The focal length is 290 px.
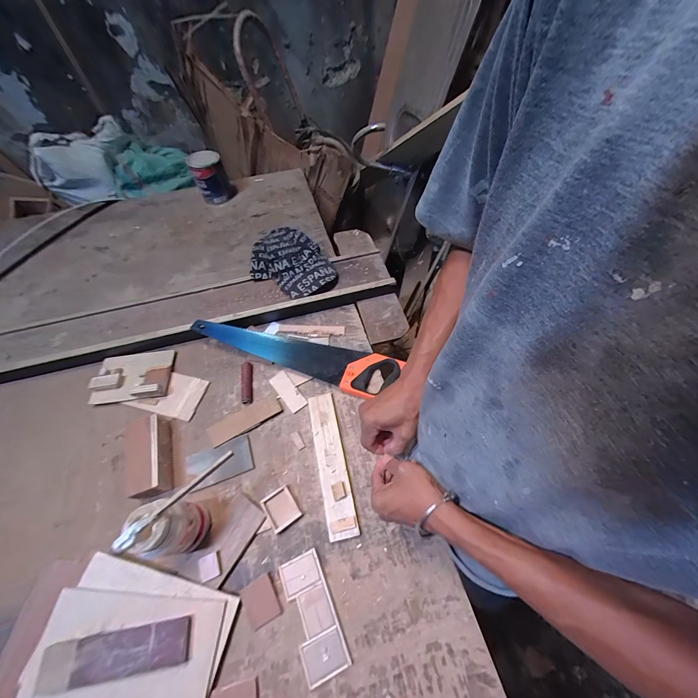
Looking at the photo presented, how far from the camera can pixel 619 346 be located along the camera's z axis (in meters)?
0.17

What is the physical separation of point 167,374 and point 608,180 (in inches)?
31.37

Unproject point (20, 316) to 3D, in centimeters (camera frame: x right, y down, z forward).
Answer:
(-94.3, -9.4, 84.2)

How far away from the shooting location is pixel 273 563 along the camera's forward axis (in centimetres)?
51.1

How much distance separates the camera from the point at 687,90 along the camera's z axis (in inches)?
4.67

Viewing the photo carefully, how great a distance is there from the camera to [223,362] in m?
0.73

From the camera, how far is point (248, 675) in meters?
0.44

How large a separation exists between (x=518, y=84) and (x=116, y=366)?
2.905ft

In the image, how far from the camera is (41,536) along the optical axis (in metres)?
0.56

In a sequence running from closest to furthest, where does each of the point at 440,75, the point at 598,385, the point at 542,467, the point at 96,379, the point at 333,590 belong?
the point at 598,385
the point at 542,467
the point at 333,590
the point at 96,379
the point at 440,75

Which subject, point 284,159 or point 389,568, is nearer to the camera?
point 389,568

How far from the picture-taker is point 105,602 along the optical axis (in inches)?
18.57

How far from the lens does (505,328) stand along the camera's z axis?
0.23 meters

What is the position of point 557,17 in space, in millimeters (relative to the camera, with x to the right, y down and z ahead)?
(110, -174, 155)

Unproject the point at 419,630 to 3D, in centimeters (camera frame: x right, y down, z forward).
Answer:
(11.0, 43.6, 45.5)

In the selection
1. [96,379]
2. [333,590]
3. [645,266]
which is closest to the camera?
[645,266]

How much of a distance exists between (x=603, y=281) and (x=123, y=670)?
2.382 feet

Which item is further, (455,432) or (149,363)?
(149,363)

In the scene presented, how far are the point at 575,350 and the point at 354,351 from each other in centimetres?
53.1

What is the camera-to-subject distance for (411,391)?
0.41 m

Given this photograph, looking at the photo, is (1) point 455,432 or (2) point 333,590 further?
(2) point 333,590

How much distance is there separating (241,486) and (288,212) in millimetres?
890

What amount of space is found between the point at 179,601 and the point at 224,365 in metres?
0.45
